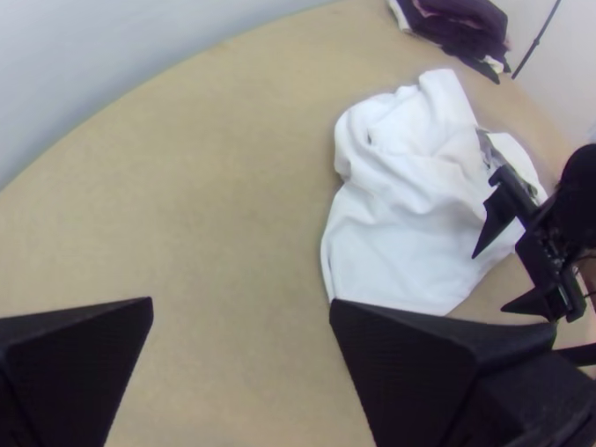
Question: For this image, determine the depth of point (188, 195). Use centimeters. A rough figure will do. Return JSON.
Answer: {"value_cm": 36}

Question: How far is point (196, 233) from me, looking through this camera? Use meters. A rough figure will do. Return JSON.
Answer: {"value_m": 0.34}

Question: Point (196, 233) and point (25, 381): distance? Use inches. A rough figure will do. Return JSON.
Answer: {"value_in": 12}

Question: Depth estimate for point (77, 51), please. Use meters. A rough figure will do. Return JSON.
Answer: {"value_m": 0.32}

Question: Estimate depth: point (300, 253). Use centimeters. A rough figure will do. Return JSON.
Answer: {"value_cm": 35}

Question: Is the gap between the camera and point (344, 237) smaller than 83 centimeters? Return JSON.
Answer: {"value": true}

